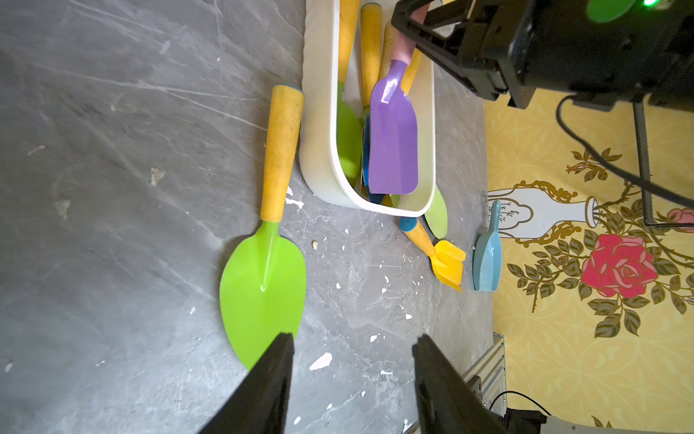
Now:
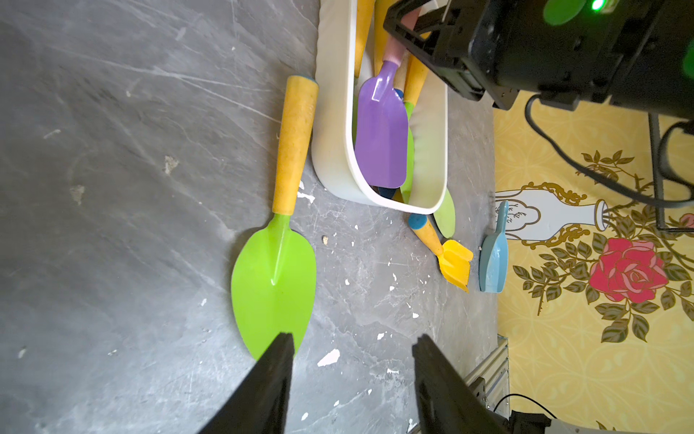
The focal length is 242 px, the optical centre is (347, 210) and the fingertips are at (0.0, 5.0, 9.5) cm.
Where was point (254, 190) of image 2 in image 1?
[242, 198]
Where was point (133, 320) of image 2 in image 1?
[121, 331]
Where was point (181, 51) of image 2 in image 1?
[166, 64]
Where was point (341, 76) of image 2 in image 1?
[326, 84]
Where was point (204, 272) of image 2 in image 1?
[192, 280]
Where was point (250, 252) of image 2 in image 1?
[238, 260]
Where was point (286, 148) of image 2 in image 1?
[272, 156]
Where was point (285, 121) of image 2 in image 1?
[271, 129]
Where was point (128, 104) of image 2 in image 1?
[112, 118]
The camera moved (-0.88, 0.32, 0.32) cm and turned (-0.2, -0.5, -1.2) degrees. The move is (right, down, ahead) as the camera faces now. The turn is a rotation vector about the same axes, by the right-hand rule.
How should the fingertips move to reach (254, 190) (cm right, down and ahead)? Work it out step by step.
Same point in image 1: (242, 198)
Lens distortion: small
With the camera's turn undone = (242, 198) rotated by (0.2, 0.5, 1.2) degrees = (245, 195)
Parallax in x = 245 − 254 = -9 px, too small to triangulate
Depth by eye ≈ 19.1 cm
Right of the camera = (x − centre x) × depth / focal length = (254 − 347) × 19.1 / 242 = -7.3 cm
Down from the camera = (y − centre y) × depth / focal length = (190 − 210) × 19.1 / 242 = -1.6 cm
From the fingertips = (right, down, depth) − fingertips = (-7.3, -1.6, 19.1) − (0.0, 5.0, 9.5) = (-7.3, -6.6, 9.6) cm
Between the fingers? no
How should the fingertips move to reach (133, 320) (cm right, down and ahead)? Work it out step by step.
Same point in image 1: (121, 331)
Lens distortion: small
With the camera's turn undone = (121, 331) rotated by (0.2, 0.5, 1.2) degrees = (123, 324)
Parallax in x = 123 − 133 = -10 px
Pixels from centre = 123 − 347 = -224 px
Depth = (focal length × move right − pixels from centre × move ahead) / parallax = (242 × (-0.88) − (-224) × 0.32) / (-10) = (-212.96 − (-71.68)) / (-10) = -141.28 / (-10) = 14.1 cm
Right of the camera ≈ -12.5 cm
Down from the camera ≈ 6.0 cm
From the fingertips = (right, down, depth) − fingertips = (-12.5, 6.0, 14.1) − (0.0, 5.0, 9.5) = (-12.5, 1.0, 4.6) cm
Between the fingers? no
